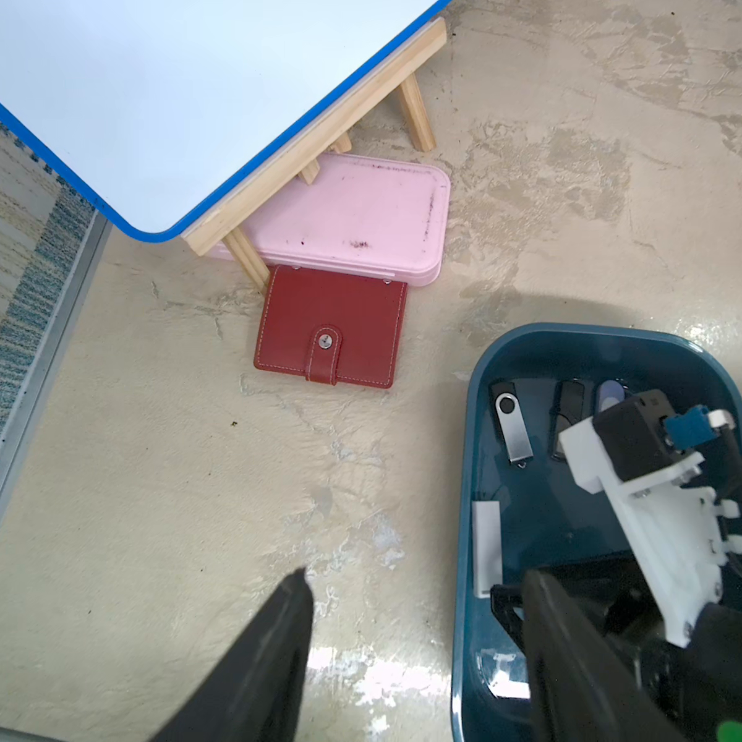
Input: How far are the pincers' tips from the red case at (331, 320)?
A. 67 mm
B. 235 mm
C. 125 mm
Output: B
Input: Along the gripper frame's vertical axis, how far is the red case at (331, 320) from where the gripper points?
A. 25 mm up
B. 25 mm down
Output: B
